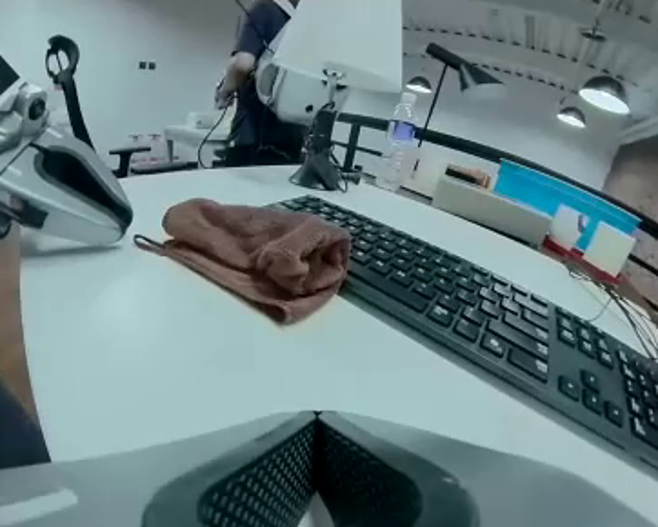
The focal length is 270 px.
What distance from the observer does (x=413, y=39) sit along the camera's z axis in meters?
3.67

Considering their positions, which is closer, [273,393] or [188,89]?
[273,393]

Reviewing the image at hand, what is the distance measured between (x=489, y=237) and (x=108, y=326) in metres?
0.52

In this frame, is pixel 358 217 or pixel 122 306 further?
pixel 358 217

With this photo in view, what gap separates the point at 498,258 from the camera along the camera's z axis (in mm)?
346

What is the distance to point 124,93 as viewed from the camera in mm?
2549

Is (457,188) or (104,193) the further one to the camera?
(457,188)

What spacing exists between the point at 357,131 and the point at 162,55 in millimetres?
2905

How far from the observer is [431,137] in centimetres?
165.4

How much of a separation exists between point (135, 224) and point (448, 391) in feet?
0.99

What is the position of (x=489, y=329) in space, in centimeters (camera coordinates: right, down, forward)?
(10.7, 4.3, 16.5)

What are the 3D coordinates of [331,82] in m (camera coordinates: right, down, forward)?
(0.007, -0.310, 0.427)

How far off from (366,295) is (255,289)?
7.6 centimetres

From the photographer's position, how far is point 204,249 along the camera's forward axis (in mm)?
201

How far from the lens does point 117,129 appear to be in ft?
8.70

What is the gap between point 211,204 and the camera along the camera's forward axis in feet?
0.70

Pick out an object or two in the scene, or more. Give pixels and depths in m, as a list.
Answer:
- keyboard (513, 320): 0.177 m

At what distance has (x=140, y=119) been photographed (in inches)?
110.58
